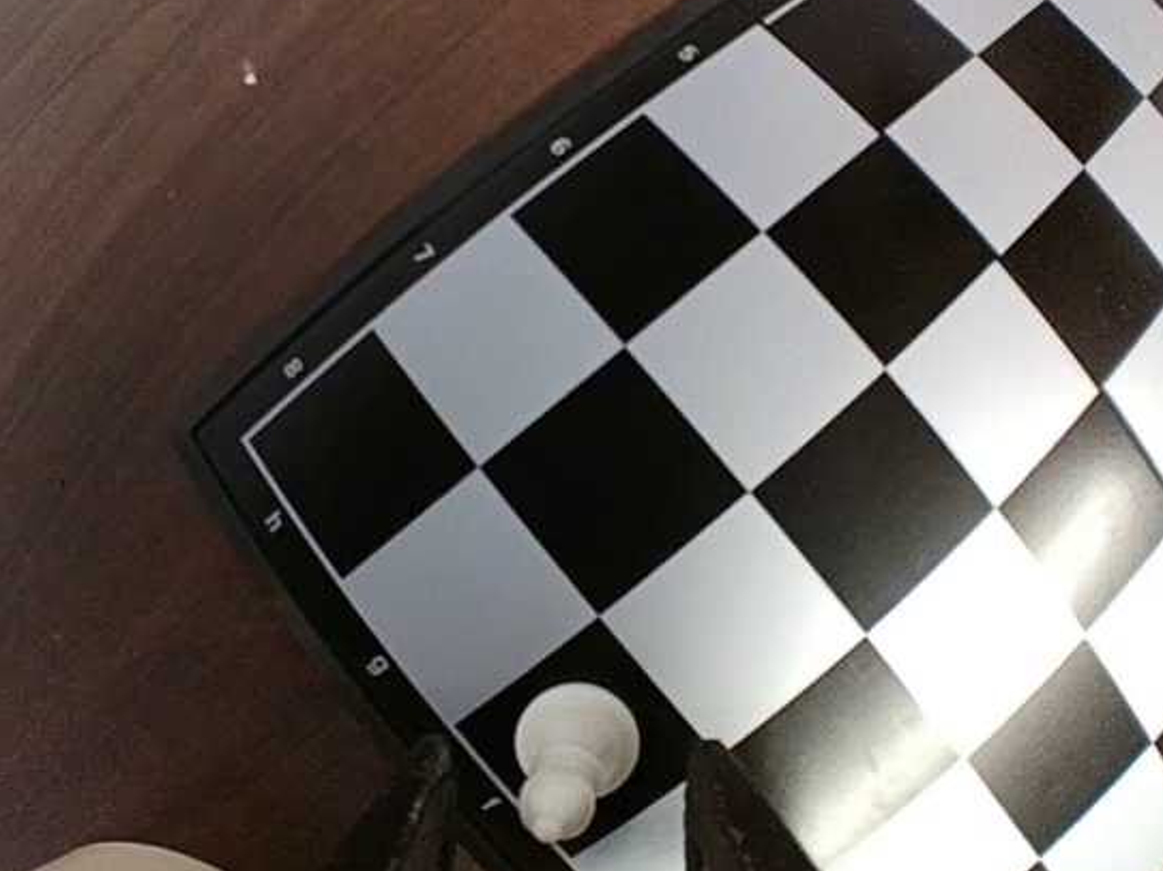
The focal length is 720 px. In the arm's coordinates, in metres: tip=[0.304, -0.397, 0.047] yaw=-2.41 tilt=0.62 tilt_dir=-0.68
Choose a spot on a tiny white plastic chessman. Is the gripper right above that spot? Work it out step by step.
Tiny white plastic chessman: pixel (576, 732)
Where the gripper would land: (573, 772)
Offset right in the image ~ 0.000 m
Offset up in the image ~ 0.004 m
Image right, in the arm's axes = (cos(yaw), sin(yaw)) = (cos(-2.41), sin(-2.41)) = (-0.744, -0.668)
Image up, in the arm's axes = (-sin(yaw), cos(yaw)) = (0.668, -0.744)
Move = offset right * image right + offset up * image up = 0.000 * (-0.744, -0.668) + 0.004 * (0.668, -0.744) = (0.003, -0.003) m
New position = tip + move = (0.304, -0.397) + (0.003, -0.003) = (0.307, -0.400) m
Distance to move = sqrt(0.003**2 + (-0.003)**2) = 0.004 m
Lined up (within 0.02 m)? 0.004 < 0.02, so yes
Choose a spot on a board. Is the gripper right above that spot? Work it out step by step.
Board: pixel (782, 400)
Where the gripper would land: (573, 772)
Offset right in the image ~ 0.032 m
Offset up in the image ~ 0.056 m
Image right, in the arm's axes = (cos(yaw), sin(yaw)) = (cos(-2.41), sin(-2.41)) = (-0.744, -0.668)
Image up, in the arm's axes = (-sin(yaw), cos(yaw)) = (0.668, -0.744)
Move = offset right * image right + offset up * image up = 0.032 * (-0.744, -0.668) + 0.056 * (0.668, -0.744) = (0.014, -0.063) m
New position = tip + move = (0.304, -0.397) + (0.014, -0.063) = (0.318, -0.460) m
Distance to move = sqrt(0.014**2 + (-0.063)**2) = 0.065 m
Lined up (within 0.02 m)? 0.065 >= 0.02, so no
